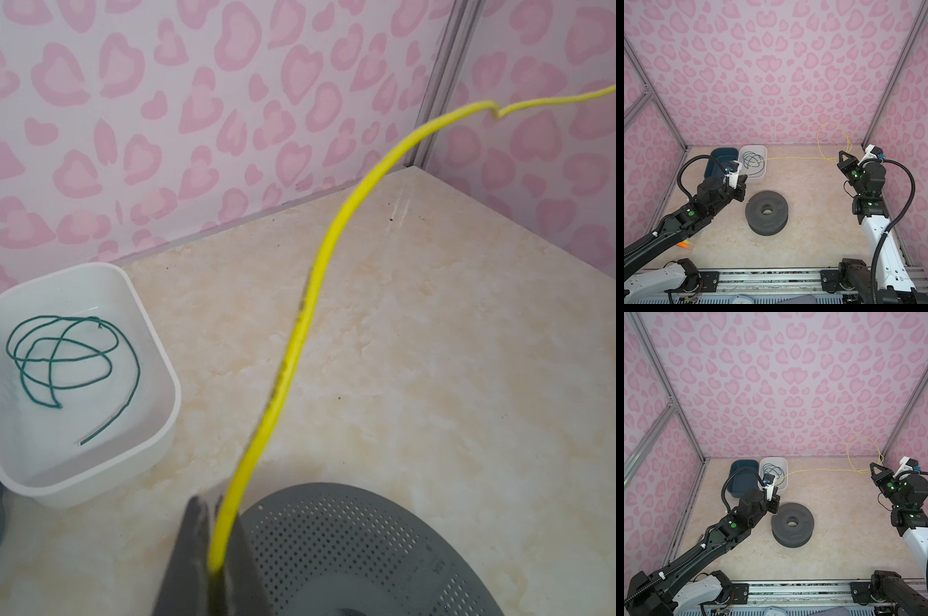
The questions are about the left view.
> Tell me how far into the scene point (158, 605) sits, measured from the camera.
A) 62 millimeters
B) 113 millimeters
A
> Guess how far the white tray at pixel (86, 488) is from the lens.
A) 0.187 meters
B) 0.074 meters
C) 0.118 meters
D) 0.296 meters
D
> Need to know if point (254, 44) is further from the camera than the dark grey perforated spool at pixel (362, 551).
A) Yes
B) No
A
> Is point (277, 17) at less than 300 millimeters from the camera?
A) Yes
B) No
B
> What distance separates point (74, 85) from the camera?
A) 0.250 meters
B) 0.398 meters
B
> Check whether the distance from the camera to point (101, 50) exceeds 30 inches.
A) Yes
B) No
B
